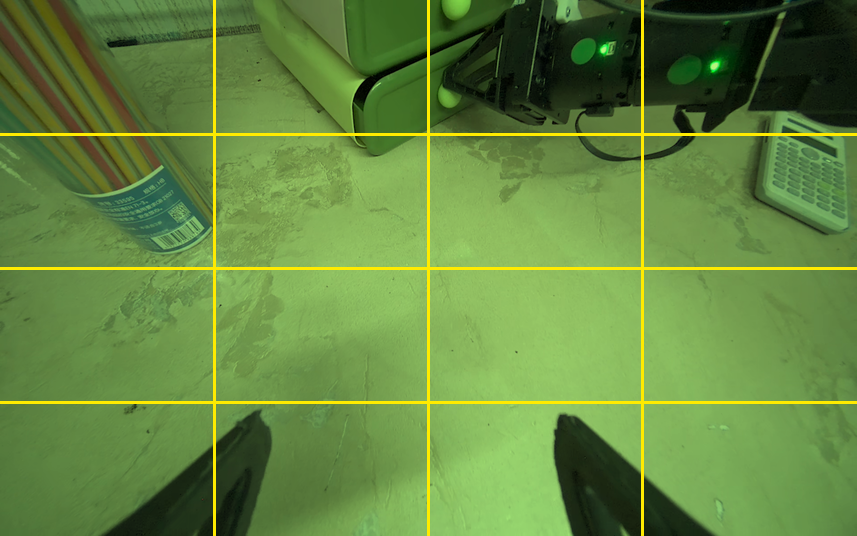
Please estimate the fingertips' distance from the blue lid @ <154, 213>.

9.0 inches

